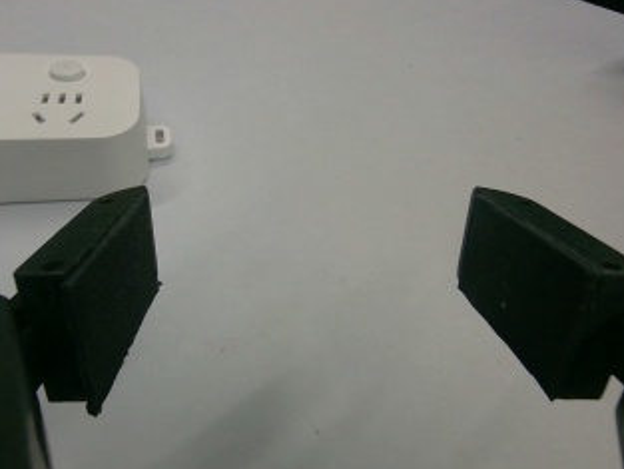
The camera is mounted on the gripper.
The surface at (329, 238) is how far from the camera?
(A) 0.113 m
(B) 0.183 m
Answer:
(B)
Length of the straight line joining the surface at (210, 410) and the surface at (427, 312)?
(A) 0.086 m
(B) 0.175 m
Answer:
(A)
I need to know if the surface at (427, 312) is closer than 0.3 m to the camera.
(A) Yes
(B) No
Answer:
(A)
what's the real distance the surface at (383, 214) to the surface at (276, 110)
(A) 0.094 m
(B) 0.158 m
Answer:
(A)
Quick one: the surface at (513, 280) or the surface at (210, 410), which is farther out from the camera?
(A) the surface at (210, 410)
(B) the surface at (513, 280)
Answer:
(A)
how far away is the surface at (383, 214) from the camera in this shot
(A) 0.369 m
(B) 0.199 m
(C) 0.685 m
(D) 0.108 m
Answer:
(B)
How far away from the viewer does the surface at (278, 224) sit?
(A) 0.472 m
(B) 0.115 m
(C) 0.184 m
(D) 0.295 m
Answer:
(C)
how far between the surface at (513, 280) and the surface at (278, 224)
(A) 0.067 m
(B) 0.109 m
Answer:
(B)
